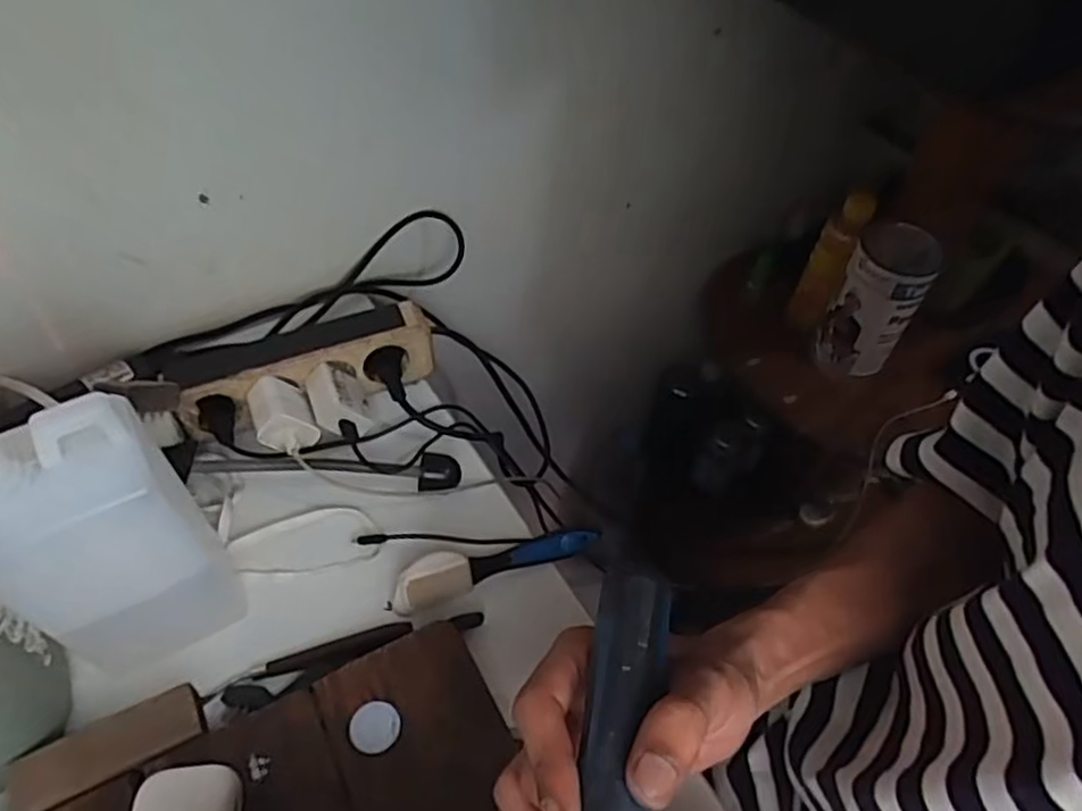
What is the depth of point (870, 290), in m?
0.796
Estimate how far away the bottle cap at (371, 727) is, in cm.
41.0
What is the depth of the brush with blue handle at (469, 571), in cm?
50.7
